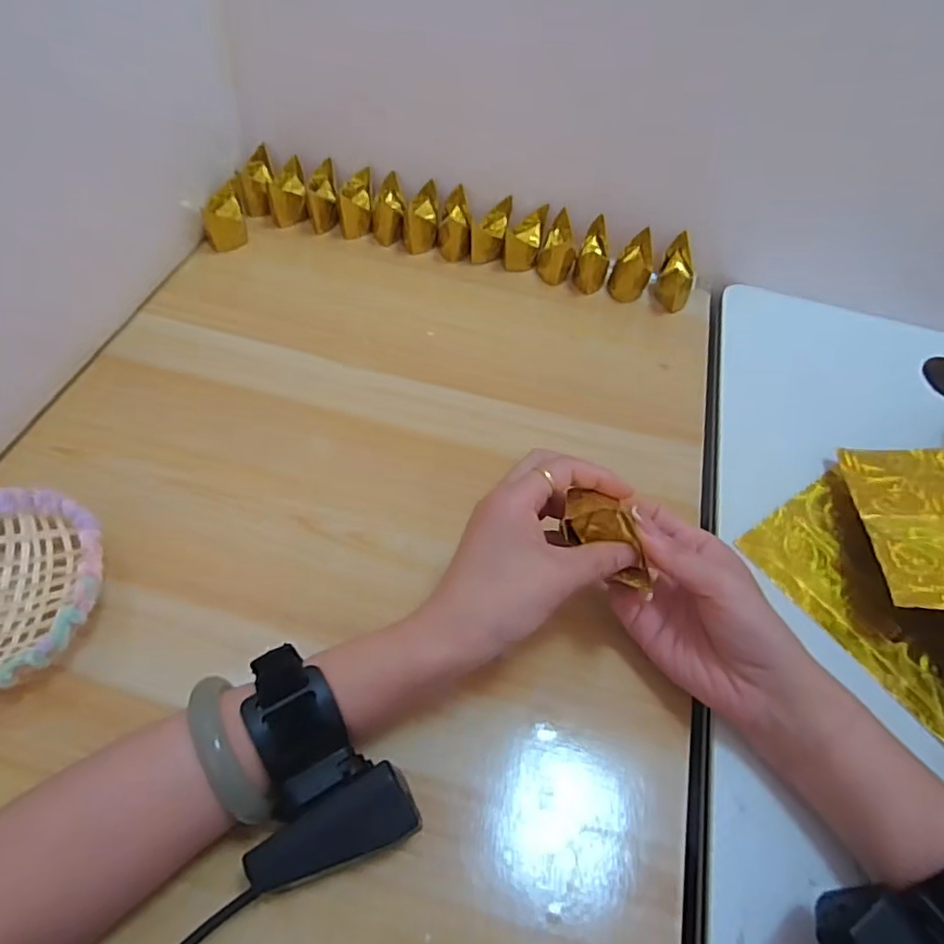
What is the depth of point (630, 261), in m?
0.532
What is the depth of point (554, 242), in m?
0.542
